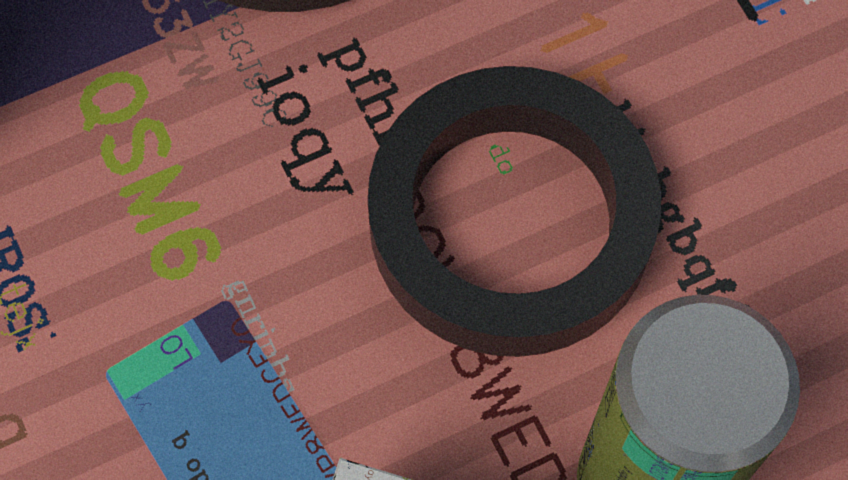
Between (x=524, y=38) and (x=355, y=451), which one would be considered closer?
(x=355, y=451)

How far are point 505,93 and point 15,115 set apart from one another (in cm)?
19.4

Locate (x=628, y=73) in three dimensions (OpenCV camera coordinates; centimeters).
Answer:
(8.2, -6.7, 64.8)

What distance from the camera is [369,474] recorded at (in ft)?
1.66

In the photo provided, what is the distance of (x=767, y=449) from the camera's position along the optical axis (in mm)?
458

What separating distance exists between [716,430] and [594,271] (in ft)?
0.47

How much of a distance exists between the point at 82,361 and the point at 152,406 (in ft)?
0.11

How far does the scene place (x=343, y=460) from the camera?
50.8 cm

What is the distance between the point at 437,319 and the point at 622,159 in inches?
3.67

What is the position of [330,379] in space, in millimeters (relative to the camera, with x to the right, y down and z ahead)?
(-35, 52, 601)

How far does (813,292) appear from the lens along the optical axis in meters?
0.61

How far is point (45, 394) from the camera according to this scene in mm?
599

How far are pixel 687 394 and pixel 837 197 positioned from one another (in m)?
0.20

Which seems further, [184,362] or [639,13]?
[639,13]

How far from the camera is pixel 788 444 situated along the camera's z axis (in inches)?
23.33

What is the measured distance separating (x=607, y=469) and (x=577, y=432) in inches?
3.13

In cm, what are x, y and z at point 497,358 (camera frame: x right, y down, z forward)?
(2.7, 4.4, 60.4)

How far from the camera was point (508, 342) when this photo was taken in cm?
58.9

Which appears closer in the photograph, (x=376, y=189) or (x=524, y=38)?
(x=376, y=189)

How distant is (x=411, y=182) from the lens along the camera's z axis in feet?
1.98

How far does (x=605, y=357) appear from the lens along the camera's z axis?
23.81 inches
